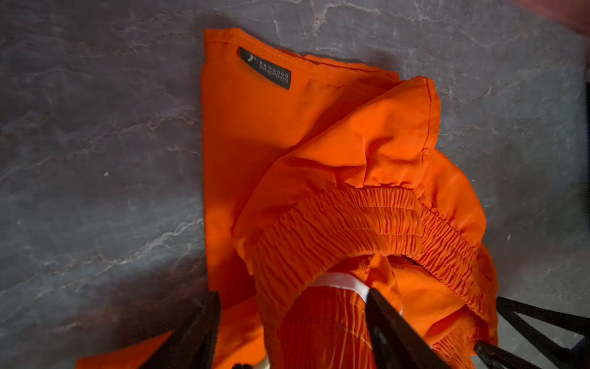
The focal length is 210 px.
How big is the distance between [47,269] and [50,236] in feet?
0.061

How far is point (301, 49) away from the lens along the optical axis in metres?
0.173

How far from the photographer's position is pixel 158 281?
5.57 inches

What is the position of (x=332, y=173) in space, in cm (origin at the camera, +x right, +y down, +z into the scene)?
(2.9, -0.7, 15.2)

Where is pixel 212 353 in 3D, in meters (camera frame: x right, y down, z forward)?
(-0.029, 0.056, 0.073)

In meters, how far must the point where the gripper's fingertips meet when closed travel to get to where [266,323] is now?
0.026

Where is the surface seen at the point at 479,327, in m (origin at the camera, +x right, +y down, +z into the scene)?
(0.192, 0.138, 0.212)

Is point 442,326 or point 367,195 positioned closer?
point 367,195

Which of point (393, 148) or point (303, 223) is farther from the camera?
point (393, 148)

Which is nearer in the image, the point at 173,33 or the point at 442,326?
the point at 173,33

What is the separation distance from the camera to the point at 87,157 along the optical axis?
0.129 m

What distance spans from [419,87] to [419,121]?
0.024m

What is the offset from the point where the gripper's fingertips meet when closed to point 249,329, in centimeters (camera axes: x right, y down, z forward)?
(-2.6, 3.3, 3.2)

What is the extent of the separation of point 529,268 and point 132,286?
45.2 centimetres

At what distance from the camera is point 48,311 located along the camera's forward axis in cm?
12.3

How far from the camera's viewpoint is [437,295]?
19.6 centimetres

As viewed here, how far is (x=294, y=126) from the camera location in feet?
0.542

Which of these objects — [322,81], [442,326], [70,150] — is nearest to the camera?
[70,150]

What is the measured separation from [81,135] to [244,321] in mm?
147

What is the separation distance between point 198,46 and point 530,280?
46.5 cm

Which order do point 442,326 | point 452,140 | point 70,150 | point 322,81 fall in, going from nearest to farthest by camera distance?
point 70,150 → point 322,81 → point 442,326 → point 452,140

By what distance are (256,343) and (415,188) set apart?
0.516 feet

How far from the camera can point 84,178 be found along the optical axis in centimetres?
12.9

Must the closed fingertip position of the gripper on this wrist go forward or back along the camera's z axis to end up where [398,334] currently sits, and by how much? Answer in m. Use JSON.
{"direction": "back", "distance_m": 0.034}

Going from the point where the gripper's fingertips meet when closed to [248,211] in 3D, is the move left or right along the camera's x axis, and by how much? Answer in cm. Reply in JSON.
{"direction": "left", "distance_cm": 2.9}

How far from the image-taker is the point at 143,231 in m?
0.139

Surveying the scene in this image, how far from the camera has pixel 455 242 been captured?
0.645ft
